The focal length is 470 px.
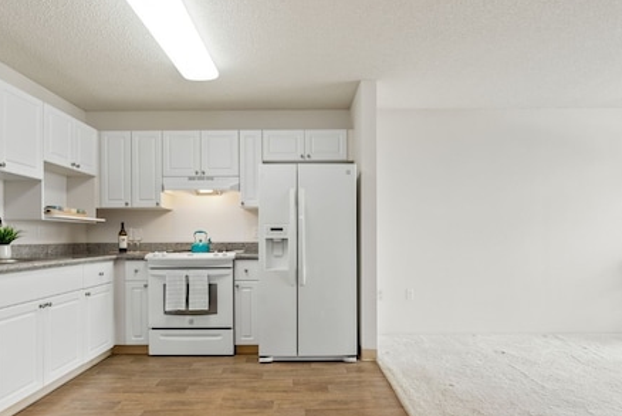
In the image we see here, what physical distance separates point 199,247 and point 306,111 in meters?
1.89

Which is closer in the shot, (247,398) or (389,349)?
(247,398)

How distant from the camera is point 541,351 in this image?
4.41 metres

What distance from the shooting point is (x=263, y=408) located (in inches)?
115

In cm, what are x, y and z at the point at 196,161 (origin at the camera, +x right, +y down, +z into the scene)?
(-118, -47, 486)

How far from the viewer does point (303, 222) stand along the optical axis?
163 inches

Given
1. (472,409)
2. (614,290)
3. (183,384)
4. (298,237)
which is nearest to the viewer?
(472,409)

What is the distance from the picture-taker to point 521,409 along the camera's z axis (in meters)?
2.89

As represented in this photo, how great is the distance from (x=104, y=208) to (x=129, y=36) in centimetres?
213

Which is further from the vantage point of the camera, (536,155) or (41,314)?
(536,155)

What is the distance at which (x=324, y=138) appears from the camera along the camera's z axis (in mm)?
4916

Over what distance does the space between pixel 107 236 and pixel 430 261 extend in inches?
142

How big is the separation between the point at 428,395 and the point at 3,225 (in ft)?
11.6

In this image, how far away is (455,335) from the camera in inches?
201

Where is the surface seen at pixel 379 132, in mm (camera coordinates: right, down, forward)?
(776, -842, 5415)

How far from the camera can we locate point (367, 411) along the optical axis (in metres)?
2.86

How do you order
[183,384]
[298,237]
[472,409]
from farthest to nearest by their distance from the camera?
[298,237]
[183,384]
[472,409]

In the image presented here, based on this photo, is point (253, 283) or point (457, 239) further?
point (457, 239)

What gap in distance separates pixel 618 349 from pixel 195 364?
3.98m

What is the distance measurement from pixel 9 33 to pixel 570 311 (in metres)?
5.87

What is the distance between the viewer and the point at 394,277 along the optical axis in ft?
17.3

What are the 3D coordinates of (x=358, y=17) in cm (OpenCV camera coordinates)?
(30, -122, 313)

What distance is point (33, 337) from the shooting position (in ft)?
9.53
